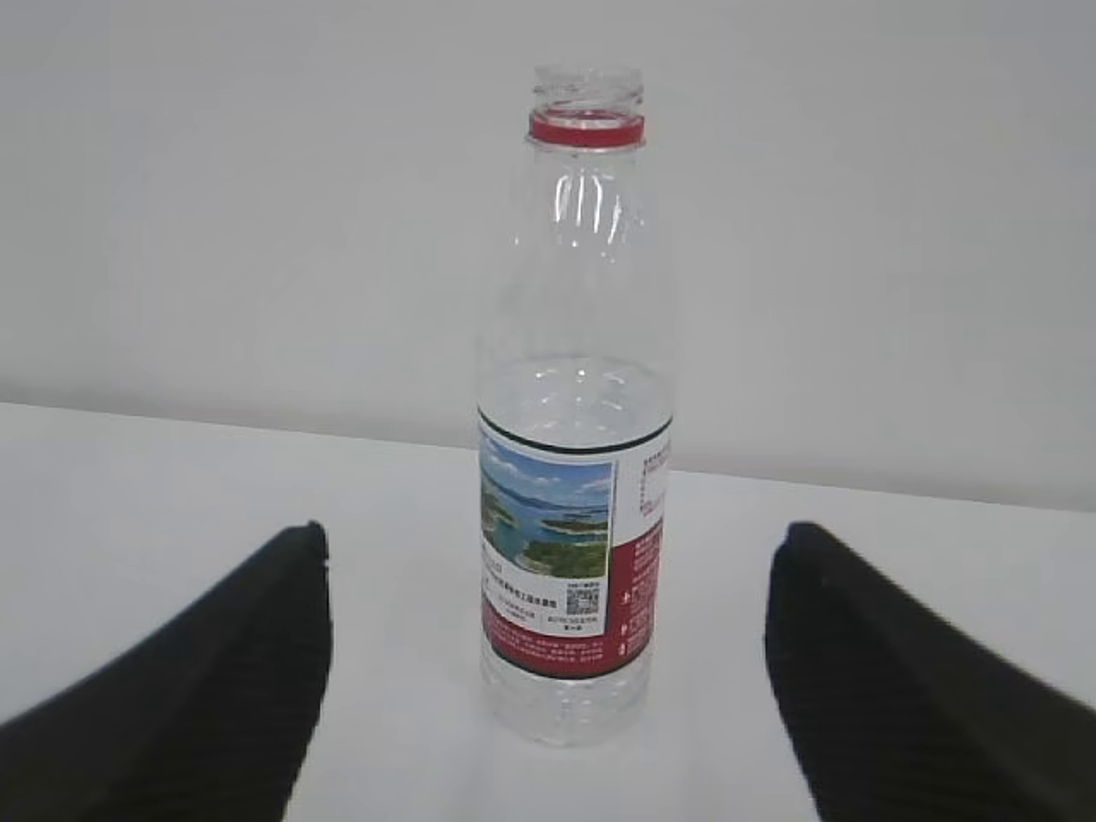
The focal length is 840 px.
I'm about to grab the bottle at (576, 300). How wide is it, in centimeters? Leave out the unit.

5.8

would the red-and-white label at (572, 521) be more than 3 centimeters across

yep

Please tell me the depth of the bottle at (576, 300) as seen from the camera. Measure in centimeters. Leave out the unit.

23.5

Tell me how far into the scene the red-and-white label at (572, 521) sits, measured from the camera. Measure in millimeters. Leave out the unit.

252

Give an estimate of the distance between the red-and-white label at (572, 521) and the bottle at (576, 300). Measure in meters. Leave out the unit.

0.067

